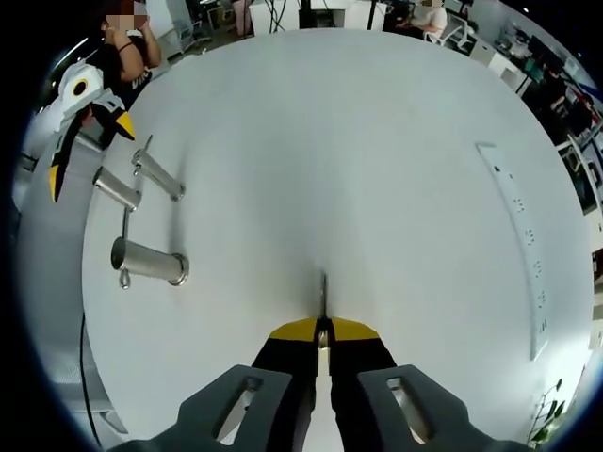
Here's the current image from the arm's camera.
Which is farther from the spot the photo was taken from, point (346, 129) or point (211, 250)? Point (346, 129).
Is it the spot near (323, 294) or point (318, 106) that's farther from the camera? Point (318, 106).
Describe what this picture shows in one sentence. A gripper with yellow-tipped black fingers holds a thin metal piece over a white table, with metal cylinders on the left, a white power strip on the right, and another gripper at the upper left.
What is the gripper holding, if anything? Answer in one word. Pin
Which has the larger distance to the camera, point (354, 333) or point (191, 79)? Point (191, 79).
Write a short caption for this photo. Gripper and metal parts on a white table
